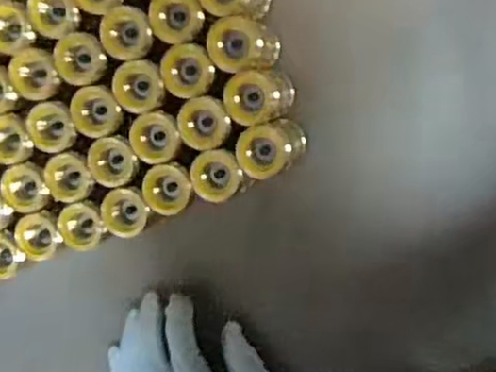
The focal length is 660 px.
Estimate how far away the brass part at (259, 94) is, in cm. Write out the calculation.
Endpoints: (222, 97), (295, 97)
Actual size ~ 4.5 cm
Size in pixels = 295 - 222 = 73 px
Depth = focal length * actual size / size in pixels = 660 * 4.5 / 73 = 40.7 cm
